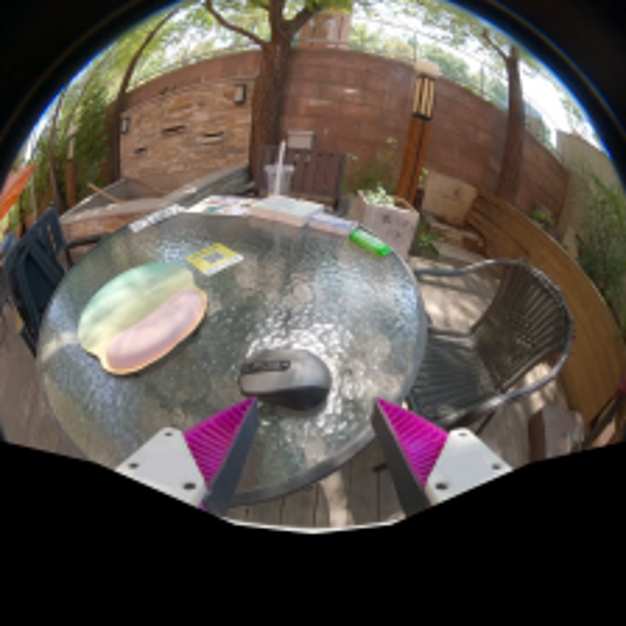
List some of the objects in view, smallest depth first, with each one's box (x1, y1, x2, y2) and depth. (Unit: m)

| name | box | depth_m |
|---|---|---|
| black computer mouse | [238, 349, 333, 411] | 0.220 |
| pastel plate | [78, 263, 207, 374] | 0.291 |
| yellow card | [187, 243, 243, 277] | 0.415 |
| green marker box | [349, 229, 391, 257] | 0.504 |
| white book | [249, 196, 324, 226] | 0.564 |
| dark wicker chair | [408, 260, 573, 430] | 0.697 |
| brown wooden chair | [254, 145, 347, 210] | 1.230 |
| white planter box | [355, 193, 419, 260] | 1.695 |

